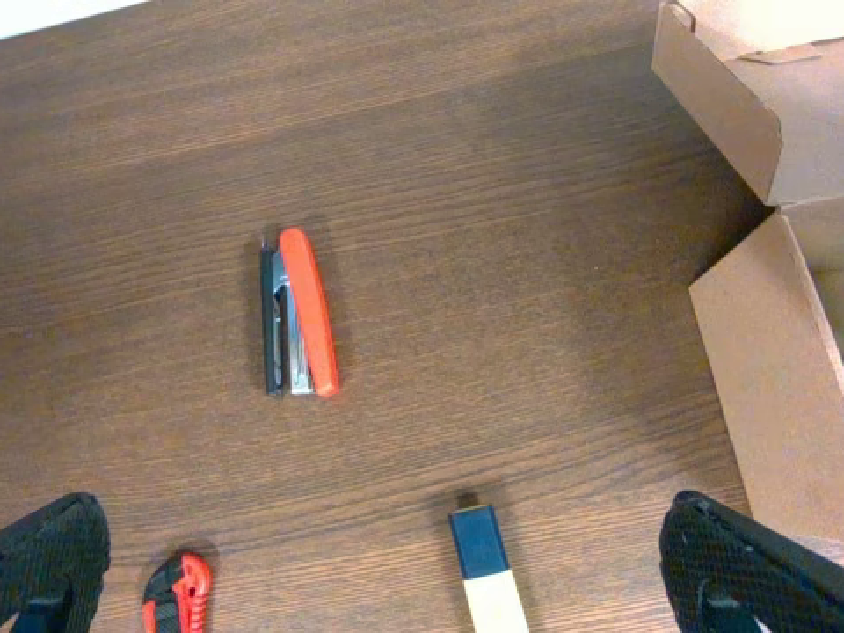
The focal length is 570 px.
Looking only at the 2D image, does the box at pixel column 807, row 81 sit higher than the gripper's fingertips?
Yes.

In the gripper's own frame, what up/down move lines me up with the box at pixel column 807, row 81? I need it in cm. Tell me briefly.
It's 5.5 centimetres up.

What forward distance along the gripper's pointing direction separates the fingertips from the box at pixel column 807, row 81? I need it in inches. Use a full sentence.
The approach depth from the fingertips to the box at pixel column 807, row 81 is about 8.7 inches.

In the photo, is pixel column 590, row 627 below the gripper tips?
Yes.

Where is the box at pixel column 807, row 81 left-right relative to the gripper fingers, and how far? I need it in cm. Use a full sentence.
Laterally, the box at pixel column 807, row 81 lies away from the gripper tips by 20.0 centimetres right.

